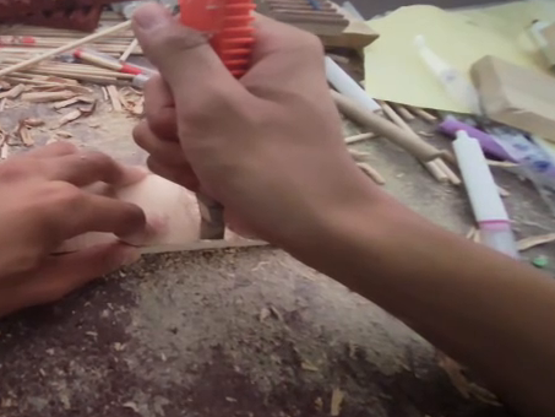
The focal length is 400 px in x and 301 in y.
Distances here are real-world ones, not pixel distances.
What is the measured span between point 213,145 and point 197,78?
30 millimetres

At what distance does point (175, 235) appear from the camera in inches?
8.25

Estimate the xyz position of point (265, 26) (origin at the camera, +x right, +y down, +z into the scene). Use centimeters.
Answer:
(-0.4, -8.5, 15.0)

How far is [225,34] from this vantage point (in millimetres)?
140

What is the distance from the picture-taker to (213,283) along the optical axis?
21.9 cm

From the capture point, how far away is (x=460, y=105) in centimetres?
39.3

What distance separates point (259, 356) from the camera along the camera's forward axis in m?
0.206

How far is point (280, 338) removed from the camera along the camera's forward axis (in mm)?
217

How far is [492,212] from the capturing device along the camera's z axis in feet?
1.055

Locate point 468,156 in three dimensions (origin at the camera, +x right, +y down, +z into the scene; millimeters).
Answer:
(116, -47, 351)

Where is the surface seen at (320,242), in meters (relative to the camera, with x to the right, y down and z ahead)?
(0.013, 0.015, 0.155)

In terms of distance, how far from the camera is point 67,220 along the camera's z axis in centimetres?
12.5

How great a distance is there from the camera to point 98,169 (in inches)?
6.76

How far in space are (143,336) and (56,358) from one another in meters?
0.043
